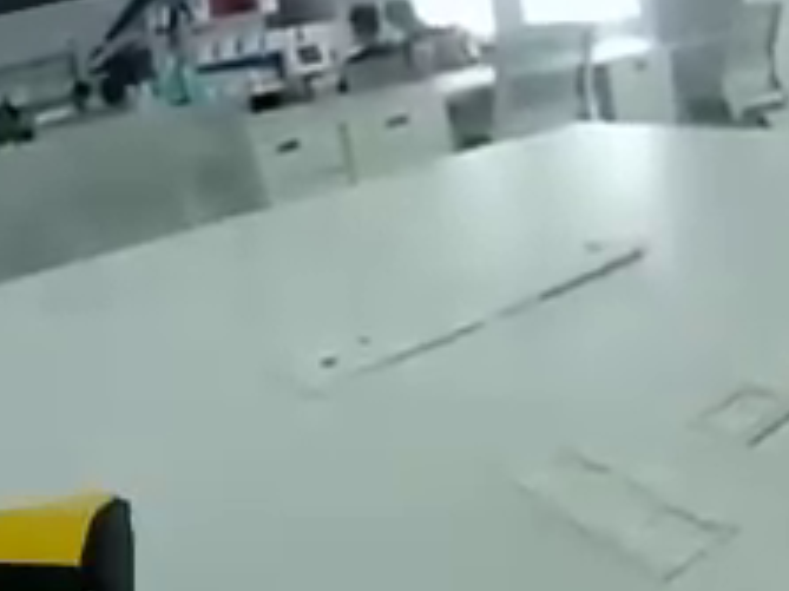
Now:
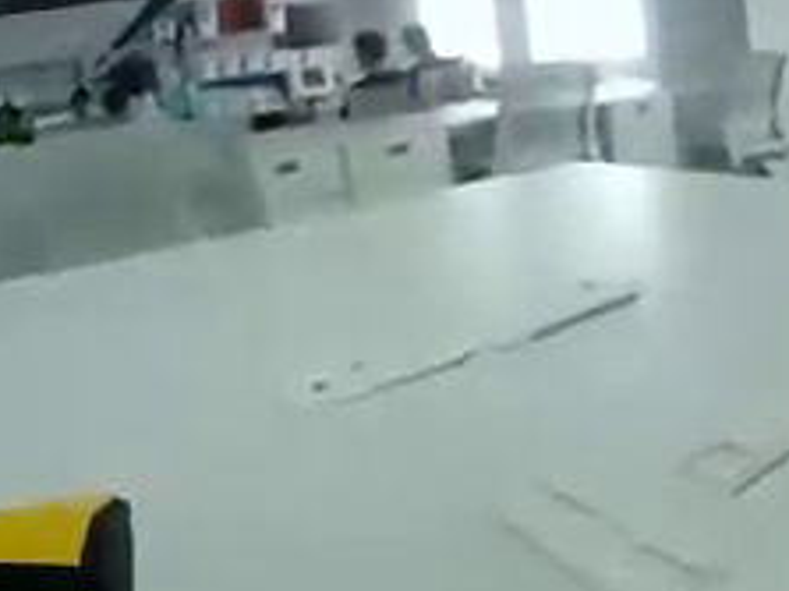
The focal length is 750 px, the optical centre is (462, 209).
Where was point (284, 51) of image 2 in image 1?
[278, 30]
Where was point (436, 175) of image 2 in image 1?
[436, 144]
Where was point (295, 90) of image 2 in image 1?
[291, 68]
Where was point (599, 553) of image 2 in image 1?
[614, 516]
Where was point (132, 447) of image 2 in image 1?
[140, 437]
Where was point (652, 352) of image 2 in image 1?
[660, 308]
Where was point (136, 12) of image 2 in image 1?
[128, 2]
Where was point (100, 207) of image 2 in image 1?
[102, 198]
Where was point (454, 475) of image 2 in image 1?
[465, 445]
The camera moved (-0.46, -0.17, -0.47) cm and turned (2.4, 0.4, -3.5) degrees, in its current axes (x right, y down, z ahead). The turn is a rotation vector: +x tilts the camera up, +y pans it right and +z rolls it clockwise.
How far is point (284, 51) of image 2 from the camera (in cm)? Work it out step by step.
Match in image 1: (278, 30)
Lens distortion: too large to triangulate
Depth ~ 538.2 cm
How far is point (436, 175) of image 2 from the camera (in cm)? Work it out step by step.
Match in image 1: (436, 144)
Lens distortion: small
Without the rotation = (436, 144) rotated by (-2.4, -0.4, 3.5) degrees = (434, 174)
Parallax in x = 434 - 436 = -2 px, too small to triangulate
Depth ~ 311.7 cm
